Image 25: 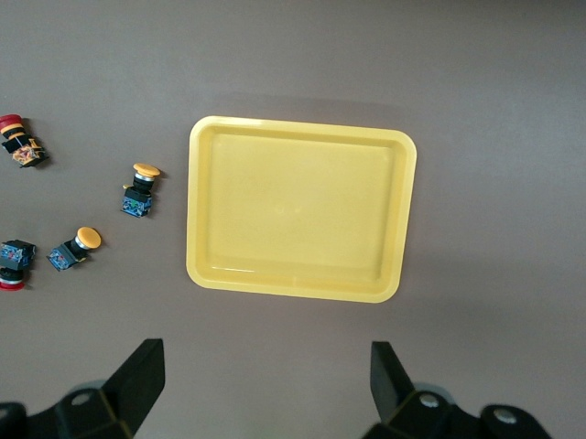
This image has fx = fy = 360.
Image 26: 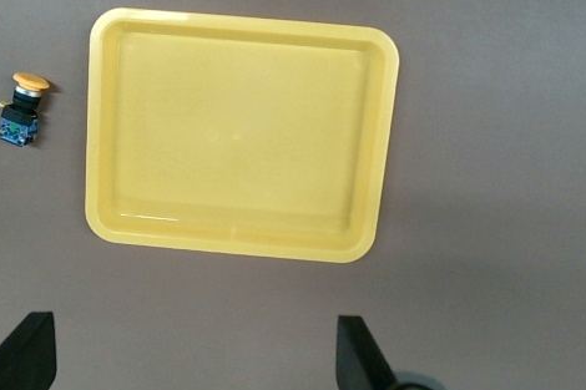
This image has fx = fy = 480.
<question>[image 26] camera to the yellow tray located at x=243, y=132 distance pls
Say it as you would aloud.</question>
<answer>Twenty-two inches.</answer>
